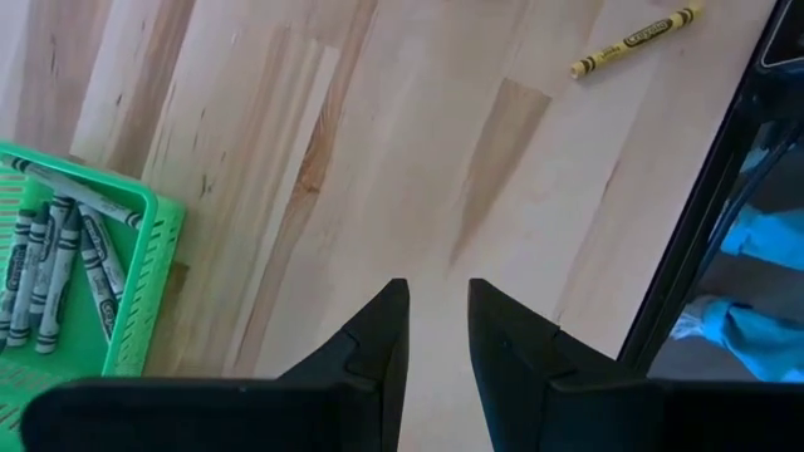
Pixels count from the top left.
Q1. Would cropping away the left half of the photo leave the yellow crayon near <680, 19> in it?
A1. yes

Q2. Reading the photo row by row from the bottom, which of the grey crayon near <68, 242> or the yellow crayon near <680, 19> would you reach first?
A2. the grey crayon

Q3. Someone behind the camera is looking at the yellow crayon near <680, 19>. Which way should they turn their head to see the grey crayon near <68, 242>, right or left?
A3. left

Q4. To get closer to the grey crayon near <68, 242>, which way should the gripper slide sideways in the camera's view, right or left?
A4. left

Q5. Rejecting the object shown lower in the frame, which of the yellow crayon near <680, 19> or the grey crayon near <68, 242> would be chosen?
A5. the yellow crayon

